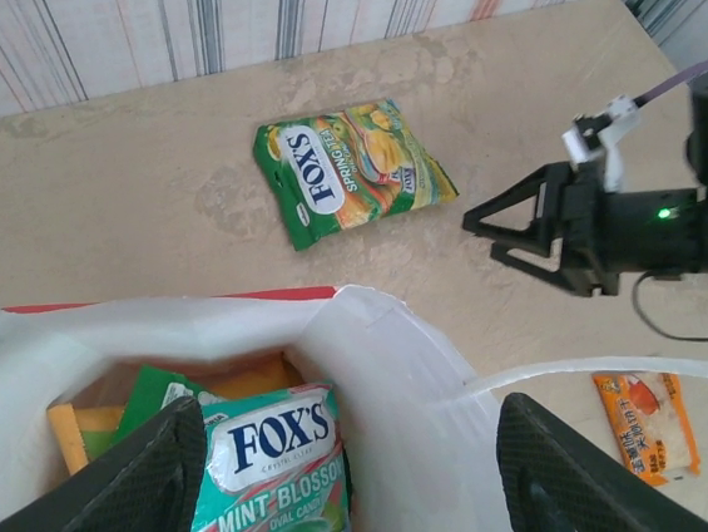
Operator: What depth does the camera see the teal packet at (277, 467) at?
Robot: roughly 0.247m
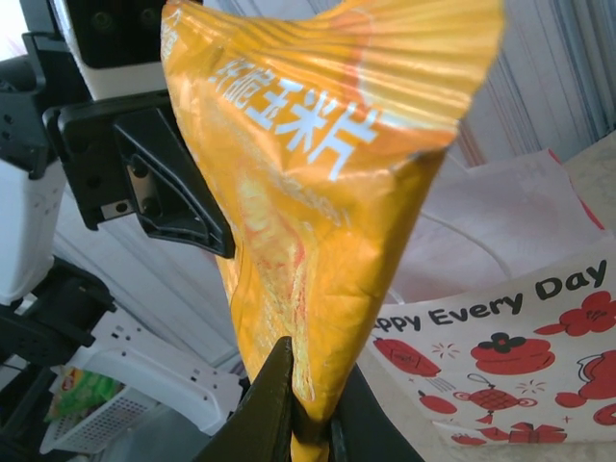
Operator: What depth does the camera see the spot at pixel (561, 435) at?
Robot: roughly 0.356m
